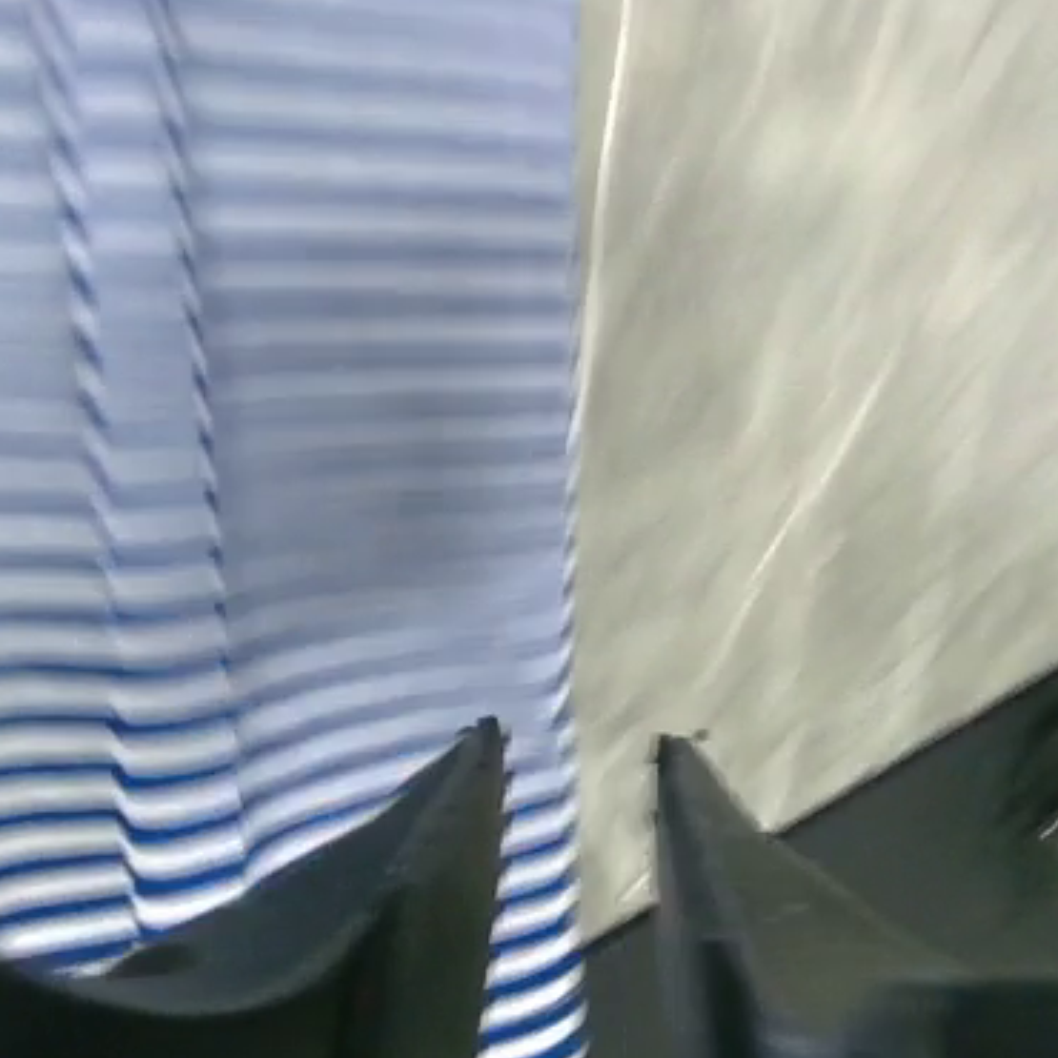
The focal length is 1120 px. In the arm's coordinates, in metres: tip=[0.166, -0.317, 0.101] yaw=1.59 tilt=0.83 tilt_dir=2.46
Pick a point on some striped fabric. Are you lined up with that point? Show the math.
Striped fabric: pixel (141, 264)
Spot straight below the gripper: (326, 600)
Gap right in the picture ≈ -0.029 m
Gap up in the picture ≈ 0.064 m
Picture right, in the arm's axes = (cos(yaw), sin(yaw)) = (cos(1.59), sin(1.59)) = (-0.019, 1.000)
Picture up, in the arm's axes = (-sin(yaw), cos(yaw)) = (-1.000, -0.019)
Move = gap right × picture right + gap up × picture up = -0.029 × (-0.019, 1.000) + 0.064 × (-1.000, -0.019) = (-0.063, -0.030) m
New position = tip + move = (0.166, -0.317) + (-0.063, -0.030) = (0.103, -0.347) m
Length of the move = √((-0.063)² + (-0.030)²) = 0.070 m
Lined up (within 0.02 m)? 0.070 ≥ 0.02, so no
